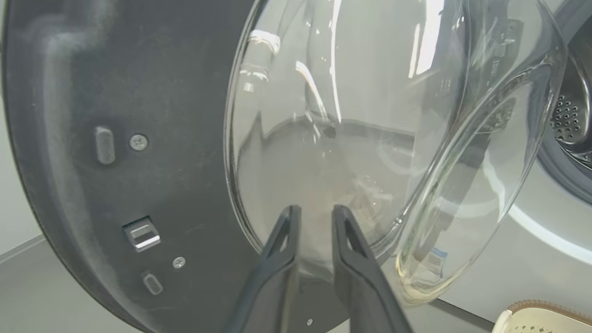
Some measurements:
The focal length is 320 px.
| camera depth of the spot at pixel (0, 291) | 67.1cm. |
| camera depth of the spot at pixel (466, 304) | 56.4cm. |
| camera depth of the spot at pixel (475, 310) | 55.7cm. |
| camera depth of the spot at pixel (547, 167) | 40.2cm. |
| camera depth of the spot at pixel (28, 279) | 69.8cm. |
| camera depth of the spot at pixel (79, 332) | 59.1cm. |
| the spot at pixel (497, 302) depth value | 52.0cm. |
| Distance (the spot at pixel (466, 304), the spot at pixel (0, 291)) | 93.9cm. |
